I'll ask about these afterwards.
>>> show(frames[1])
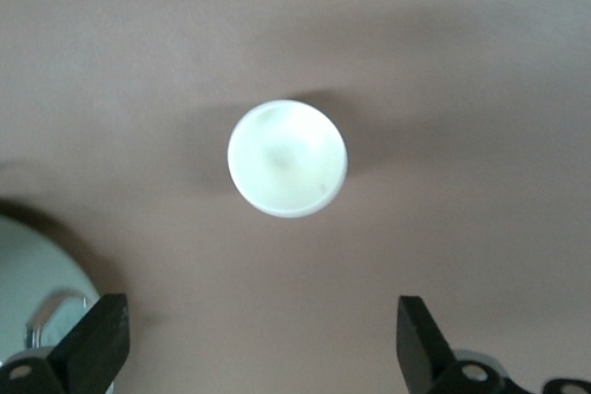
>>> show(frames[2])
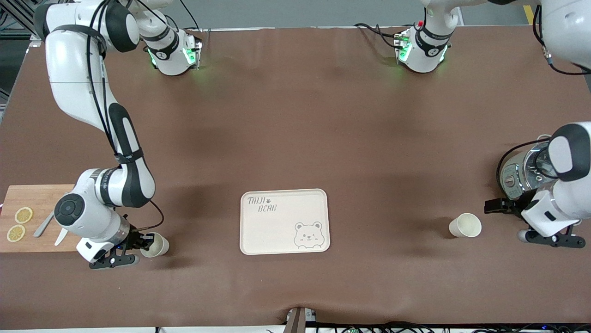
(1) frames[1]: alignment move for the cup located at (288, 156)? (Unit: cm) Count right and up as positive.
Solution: [0.8, 4.5]
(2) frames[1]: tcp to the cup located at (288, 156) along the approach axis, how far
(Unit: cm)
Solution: 13.9
